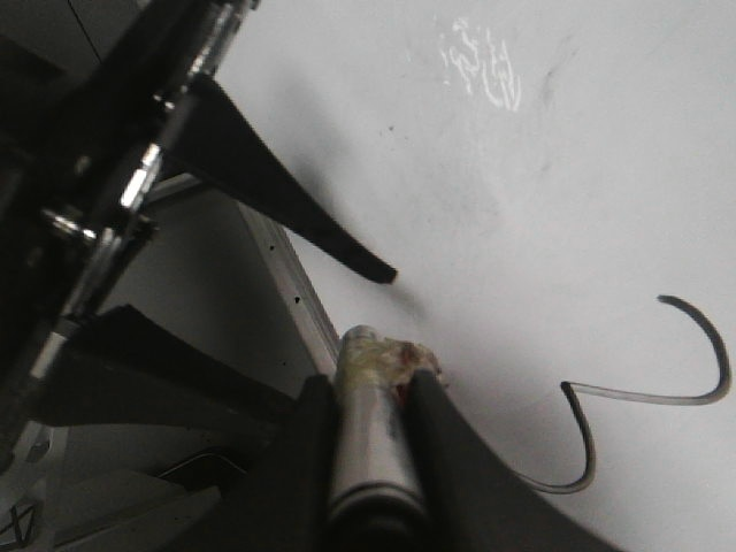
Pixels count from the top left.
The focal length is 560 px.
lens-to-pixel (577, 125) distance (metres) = 0.204
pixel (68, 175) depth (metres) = 0.135
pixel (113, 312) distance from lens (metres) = 0.148
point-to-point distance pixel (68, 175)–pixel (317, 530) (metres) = 0.108
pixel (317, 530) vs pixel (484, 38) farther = pixel (484, 38)
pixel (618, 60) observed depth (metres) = 0.196
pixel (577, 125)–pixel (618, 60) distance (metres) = 0.025
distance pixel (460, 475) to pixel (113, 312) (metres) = 0.109
